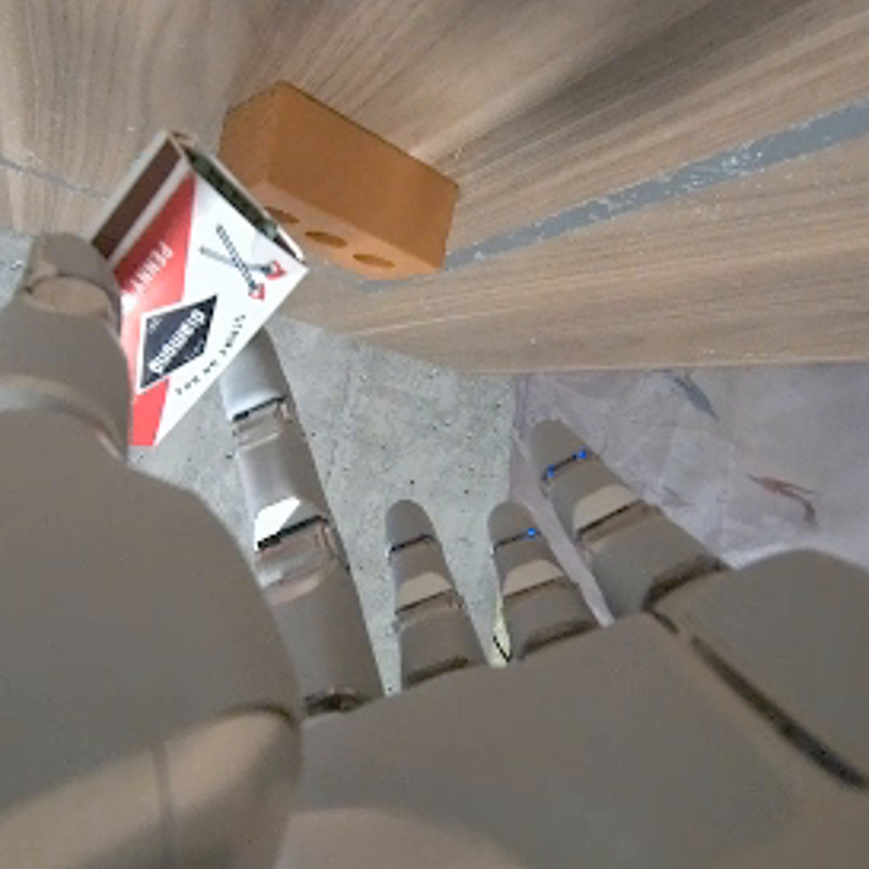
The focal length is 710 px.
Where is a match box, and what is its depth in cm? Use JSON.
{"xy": [186, 294], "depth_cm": 13.0}
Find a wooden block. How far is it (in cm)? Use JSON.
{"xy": [339, 176], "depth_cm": 29.4}
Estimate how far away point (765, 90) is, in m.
0.21
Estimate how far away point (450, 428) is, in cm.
86.5
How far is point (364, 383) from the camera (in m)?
0.82
